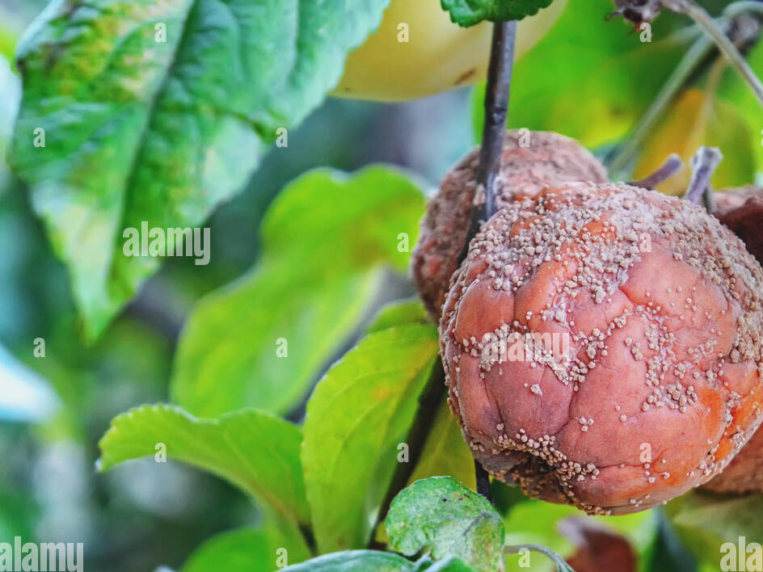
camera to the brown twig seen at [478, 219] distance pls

That's 26.6 cm.

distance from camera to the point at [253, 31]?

About 22.6 cm.

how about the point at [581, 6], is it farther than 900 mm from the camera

no

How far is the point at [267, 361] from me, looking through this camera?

Roughly 43.1 cm.

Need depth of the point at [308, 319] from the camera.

43.3 cm from the camera.

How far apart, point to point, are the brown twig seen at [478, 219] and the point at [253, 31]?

It's about 5.6 cm.

